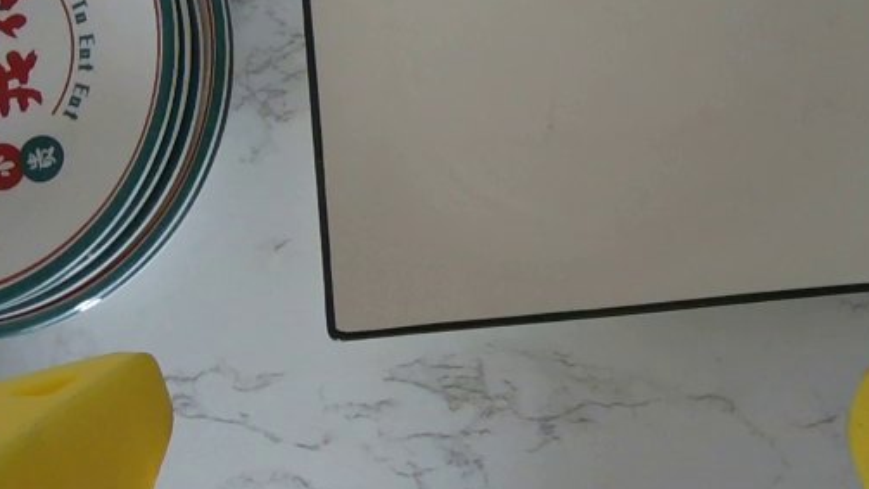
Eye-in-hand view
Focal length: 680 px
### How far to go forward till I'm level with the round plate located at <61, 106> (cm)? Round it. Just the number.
15

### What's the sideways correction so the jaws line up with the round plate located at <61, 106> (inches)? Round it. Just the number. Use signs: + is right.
-6

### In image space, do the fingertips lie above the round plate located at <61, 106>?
no

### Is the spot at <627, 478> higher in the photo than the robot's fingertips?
no

